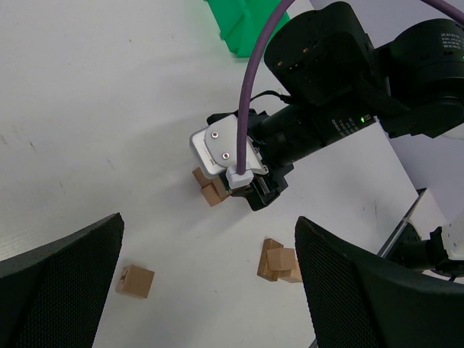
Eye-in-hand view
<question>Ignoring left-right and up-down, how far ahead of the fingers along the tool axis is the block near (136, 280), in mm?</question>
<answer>Around 46 millimeters to go.</answer>
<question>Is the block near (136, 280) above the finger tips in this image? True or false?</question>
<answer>False.</answer>
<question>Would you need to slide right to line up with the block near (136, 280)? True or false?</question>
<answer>False.</answer>
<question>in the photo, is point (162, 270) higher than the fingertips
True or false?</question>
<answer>False.</answer>
